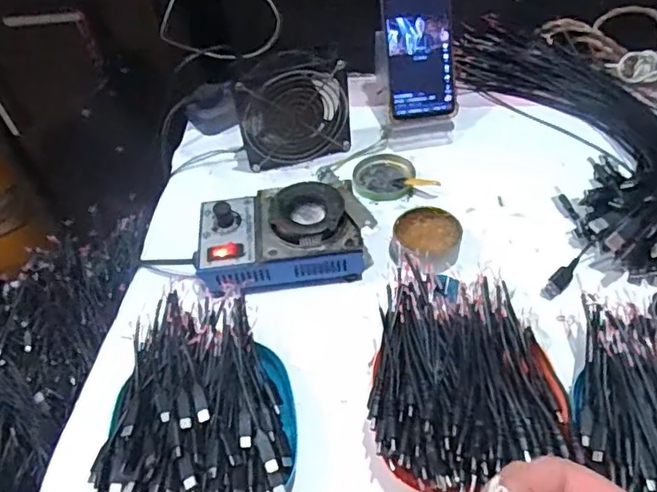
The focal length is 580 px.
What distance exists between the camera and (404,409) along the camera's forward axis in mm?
405

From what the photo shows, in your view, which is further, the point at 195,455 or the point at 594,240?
the point at 594,240

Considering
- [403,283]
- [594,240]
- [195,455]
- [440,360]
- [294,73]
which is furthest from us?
[294,73]

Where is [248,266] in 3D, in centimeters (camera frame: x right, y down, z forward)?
(-7.1, 1.8, 51.3)

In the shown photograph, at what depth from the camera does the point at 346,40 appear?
743mm

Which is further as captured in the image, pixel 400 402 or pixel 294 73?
pixel 294 73

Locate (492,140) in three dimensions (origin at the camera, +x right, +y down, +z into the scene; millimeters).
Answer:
(187, -120, 664)

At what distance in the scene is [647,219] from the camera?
50.9cm

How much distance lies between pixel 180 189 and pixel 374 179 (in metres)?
0.216

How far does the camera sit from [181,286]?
0.487 meters

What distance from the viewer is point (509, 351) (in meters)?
0.442

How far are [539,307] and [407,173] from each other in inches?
8.21

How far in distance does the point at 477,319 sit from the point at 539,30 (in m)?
0.441

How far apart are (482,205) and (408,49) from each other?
0.645 feet

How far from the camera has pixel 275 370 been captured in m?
0.453

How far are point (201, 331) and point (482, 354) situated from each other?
8.56 inches

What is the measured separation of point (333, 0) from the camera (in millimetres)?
709

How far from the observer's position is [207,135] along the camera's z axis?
0.711 meters

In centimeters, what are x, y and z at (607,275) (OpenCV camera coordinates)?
(25.3, 2.6, 52.6)

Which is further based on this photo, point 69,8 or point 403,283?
point 69,8

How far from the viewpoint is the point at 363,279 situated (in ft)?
1.796

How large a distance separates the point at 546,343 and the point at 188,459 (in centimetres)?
29.4

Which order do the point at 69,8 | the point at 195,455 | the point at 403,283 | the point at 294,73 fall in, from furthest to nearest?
the point at 69,8, the point at 294,73, the point at 403,283, the point at 195,455
